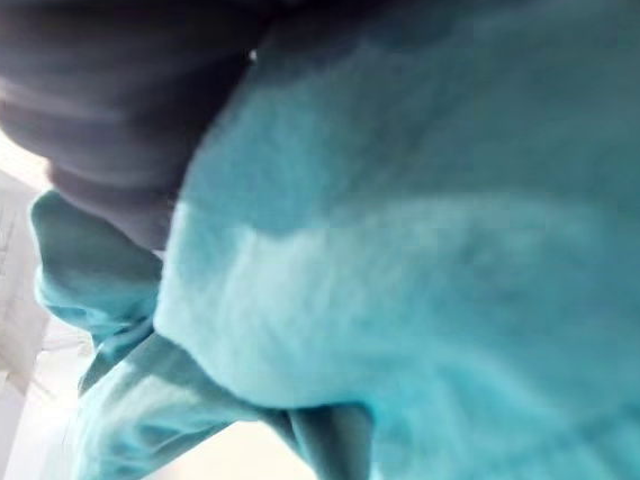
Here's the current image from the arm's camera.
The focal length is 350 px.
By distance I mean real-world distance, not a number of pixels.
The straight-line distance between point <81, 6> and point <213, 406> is eight centimetres.
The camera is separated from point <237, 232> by six centimetres.
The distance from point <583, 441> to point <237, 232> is six centimetres.
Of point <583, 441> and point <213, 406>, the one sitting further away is point <213, 406>.
